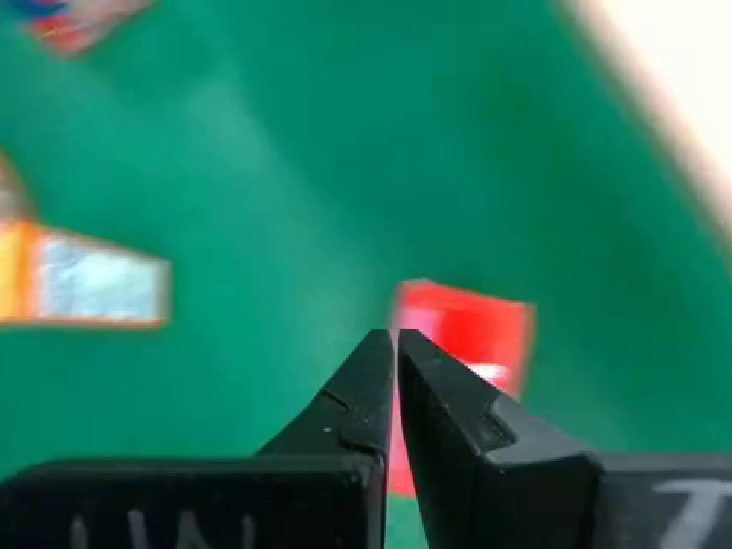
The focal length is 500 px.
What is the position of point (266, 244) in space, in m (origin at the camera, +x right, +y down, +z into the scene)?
(-0.063, -0.019, 0.314)

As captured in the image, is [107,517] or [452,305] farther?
[452,305]

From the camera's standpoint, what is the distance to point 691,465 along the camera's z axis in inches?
1.43

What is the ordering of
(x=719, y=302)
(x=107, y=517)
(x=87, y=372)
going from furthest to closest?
(x=87, y=372), (x=719, y=302), (x=107, y=517)

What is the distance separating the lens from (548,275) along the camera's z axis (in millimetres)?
284

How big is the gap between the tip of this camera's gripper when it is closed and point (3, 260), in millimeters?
188

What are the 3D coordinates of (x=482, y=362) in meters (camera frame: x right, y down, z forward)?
(0.038, 0.029, 0.164)

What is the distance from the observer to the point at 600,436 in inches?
10.56

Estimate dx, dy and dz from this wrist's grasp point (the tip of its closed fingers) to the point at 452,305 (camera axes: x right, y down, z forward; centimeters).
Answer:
(2.1, -0.8, 6.1)

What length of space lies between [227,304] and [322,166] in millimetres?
106

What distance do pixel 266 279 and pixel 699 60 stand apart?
0.286 metres

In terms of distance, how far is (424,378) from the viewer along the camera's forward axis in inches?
3.22

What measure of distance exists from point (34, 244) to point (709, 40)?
375 millimetres

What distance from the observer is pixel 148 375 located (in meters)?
0.315

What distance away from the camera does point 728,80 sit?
0.284m

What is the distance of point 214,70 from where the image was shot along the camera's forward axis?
33.8 cm

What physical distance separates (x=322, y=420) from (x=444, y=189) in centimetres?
25.0

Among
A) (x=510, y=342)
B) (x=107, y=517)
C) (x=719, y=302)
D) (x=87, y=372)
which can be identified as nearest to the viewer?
(x=107, y=517)

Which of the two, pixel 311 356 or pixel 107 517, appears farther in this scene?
pixel 311 356

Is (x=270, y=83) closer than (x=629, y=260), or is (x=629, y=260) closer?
(x=629, y=260)

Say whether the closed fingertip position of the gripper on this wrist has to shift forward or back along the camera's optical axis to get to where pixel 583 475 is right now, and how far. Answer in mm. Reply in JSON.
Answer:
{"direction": "back", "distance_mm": 70}

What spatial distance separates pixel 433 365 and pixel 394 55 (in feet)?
0.914

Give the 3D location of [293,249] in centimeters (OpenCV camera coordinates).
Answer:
(-4.5, -1.6, 31.1)

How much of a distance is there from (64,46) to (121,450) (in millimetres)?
281

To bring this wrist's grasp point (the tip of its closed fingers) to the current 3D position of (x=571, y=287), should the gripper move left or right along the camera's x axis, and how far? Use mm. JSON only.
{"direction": "right", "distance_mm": 107}

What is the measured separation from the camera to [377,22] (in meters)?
0.323

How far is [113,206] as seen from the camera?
0.336m
